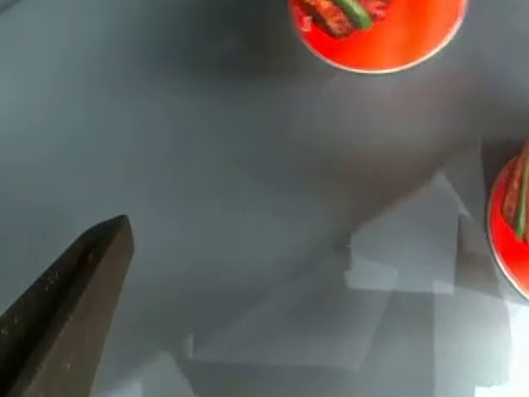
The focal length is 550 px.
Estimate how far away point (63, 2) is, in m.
0.23
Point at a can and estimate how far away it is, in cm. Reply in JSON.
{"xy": [377, 15], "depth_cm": 17.8}
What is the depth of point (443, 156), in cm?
20.1
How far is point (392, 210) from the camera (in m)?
0.20
